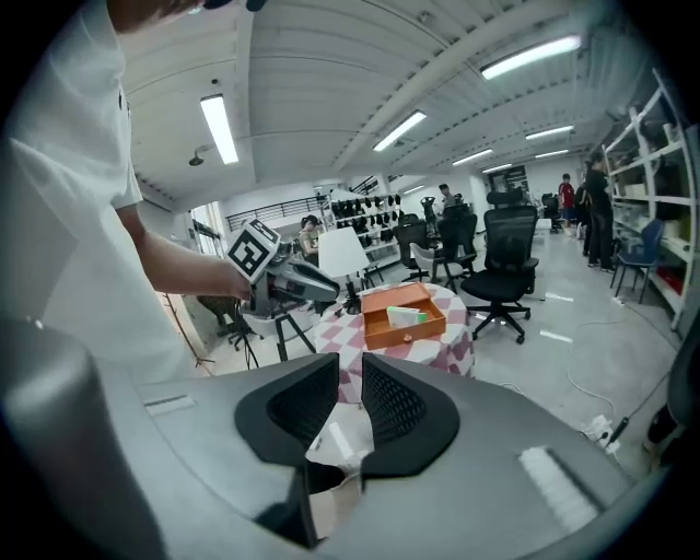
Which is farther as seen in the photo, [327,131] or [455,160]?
[455,160]

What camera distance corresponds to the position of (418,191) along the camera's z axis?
5.06 metres

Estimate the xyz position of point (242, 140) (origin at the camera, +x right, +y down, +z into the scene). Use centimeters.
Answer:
(-139.6, -172.7, 155.8)

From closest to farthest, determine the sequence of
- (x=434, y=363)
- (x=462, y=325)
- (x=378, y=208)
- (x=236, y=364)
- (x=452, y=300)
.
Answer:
(x=434, y=363) < (x=462, y=325) < (x=452, y=300) < (x=236, y=364) < (x=378, y=208)

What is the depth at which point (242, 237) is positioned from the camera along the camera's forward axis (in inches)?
8.27

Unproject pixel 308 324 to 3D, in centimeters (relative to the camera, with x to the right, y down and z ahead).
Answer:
(-34.8, 41.9, 133.3)

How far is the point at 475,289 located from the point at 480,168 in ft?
19.23

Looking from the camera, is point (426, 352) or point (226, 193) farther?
point (226, 193)

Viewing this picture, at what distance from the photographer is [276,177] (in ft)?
10.45

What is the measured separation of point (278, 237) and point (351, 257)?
386 millimetres

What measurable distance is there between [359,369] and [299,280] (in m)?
0.31

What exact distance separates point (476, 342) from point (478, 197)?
17.941 ft

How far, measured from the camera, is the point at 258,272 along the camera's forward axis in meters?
0.22

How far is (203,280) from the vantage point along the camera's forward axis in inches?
9.21

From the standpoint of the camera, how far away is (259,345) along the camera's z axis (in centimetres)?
197.6

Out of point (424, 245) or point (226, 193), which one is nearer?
point (424, 245)

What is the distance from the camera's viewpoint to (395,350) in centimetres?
43.4

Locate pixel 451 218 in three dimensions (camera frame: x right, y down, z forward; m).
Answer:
(1.215, -0.679, 1.771)

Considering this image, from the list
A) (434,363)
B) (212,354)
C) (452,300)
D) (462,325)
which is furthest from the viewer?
(212,354)

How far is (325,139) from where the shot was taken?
2547 millimetres

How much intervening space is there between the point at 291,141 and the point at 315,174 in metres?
1.26

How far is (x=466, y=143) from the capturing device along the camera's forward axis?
10.486ft

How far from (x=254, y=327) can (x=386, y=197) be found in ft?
13.03
